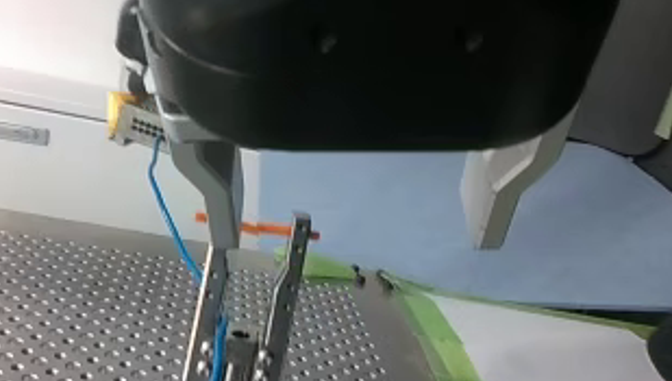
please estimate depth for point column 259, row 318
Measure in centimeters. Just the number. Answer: 53.1
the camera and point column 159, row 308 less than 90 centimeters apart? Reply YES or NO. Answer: YES
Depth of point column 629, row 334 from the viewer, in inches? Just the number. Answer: 28.8
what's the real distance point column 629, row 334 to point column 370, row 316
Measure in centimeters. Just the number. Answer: 32.3
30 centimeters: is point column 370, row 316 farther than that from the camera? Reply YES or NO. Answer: YES
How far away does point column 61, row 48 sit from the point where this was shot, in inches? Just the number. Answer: 48.2
